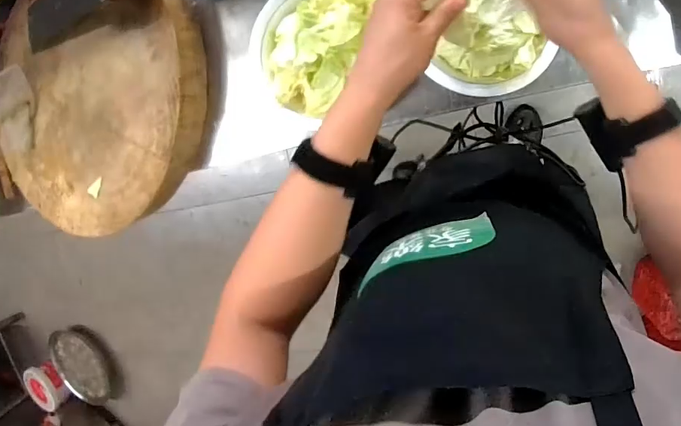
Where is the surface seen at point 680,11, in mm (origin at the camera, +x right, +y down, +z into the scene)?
(488, -281, 487)

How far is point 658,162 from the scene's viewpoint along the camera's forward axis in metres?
0.312

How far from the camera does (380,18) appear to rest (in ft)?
1.145

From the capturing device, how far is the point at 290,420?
0.244m

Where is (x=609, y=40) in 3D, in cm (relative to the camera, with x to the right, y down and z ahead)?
(21.9, -13.8, 31.3)

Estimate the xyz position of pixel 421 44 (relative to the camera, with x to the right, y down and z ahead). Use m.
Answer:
(0.065, -0.138, 0.359)

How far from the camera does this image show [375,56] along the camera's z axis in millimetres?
353

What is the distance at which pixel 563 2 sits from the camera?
1.039 ft

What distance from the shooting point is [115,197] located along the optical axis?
2.161ft

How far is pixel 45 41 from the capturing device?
0.646m

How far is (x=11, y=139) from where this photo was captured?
2.280 ft

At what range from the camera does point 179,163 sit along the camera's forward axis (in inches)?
26.42
